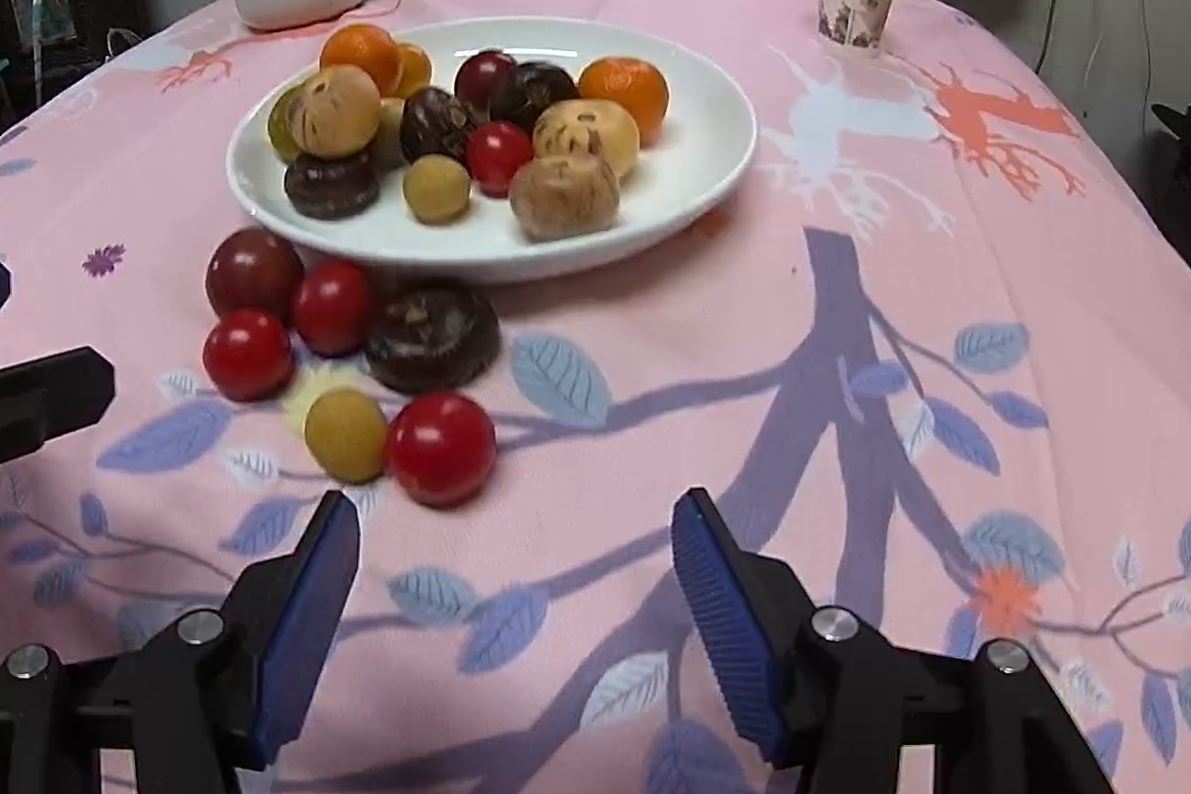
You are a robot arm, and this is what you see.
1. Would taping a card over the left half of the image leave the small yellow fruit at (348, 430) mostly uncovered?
No
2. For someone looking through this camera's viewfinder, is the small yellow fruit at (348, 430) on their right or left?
Left
